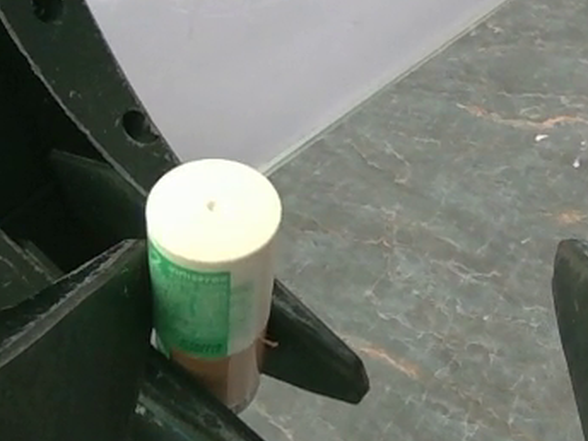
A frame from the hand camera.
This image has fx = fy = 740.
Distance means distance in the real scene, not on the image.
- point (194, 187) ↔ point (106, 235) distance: 64 mm.
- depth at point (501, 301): 527 mm.
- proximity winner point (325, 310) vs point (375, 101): Point (325, 310).
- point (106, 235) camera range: 189 mm.
